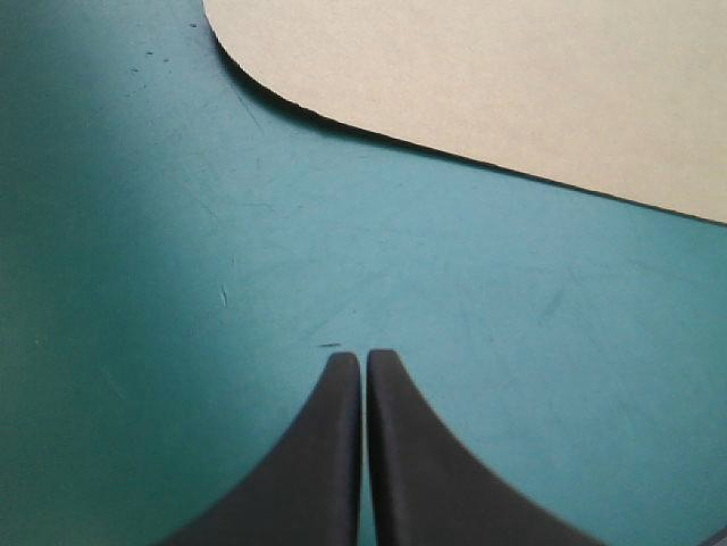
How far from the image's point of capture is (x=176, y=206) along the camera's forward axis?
0.868 feet

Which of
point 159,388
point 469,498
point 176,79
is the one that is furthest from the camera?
point 176,79

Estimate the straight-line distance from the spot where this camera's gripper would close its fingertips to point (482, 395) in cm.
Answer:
12.8

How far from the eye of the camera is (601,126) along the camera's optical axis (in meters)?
0.301

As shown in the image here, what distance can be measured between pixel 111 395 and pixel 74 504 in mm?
40

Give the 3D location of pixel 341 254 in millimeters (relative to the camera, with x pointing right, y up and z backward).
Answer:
(-8, -4, -259)

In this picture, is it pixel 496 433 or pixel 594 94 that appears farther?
pixel 594 94

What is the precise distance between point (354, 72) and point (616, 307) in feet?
0.579

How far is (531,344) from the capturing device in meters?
0.246

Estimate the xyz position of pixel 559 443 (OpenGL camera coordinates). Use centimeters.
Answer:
(8.1, -8.0, -22.8)

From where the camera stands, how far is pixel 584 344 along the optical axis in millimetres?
248

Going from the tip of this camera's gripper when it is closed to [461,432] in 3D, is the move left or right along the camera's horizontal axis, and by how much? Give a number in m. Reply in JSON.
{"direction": "right", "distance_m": 0.040}

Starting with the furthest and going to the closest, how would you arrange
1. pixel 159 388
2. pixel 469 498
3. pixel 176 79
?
pixel 176 79
pixel 159 388
pixel 469 498

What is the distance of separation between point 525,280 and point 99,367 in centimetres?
18.7

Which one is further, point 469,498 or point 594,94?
point 594,94

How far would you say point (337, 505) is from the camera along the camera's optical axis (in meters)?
0.065

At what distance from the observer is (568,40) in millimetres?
326

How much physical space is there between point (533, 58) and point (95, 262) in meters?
0.251

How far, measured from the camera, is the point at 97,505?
20.7 centimetres

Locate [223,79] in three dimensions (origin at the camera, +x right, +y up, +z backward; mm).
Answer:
(-72, 89, -301)

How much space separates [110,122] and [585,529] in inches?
10.94

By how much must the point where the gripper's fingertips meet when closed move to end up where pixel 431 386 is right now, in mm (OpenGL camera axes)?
(28, -27, -114)

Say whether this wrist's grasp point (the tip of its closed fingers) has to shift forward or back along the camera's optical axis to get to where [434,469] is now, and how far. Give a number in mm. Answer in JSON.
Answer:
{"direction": "back", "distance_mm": 46}

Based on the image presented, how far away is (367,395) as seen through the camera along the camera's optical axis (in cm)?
10.3

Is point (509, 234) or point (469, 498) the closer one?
point (469, 498)

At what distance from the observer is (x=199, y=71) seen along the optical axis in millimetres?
302

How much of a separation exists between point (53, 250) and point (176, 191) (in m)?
0.058
